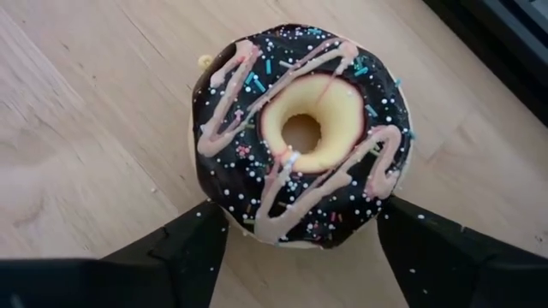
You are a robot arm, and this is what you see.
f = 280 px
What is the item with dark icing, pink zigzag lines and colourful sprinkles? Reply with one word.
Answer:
Donut
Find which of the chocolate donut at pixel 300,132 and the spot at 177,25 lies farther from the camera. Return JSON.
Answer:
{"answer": "spot at 177,25"}
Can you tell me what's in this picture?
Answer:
A donut with dark icing, pink drizzle and sprinkles lies on a light wood-look surface between two black gripper fingers.
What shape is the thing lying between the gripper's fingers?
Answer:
A round ring with a hole
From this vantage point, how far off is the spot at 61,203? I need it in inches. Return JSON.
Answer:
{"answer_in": 3.9}
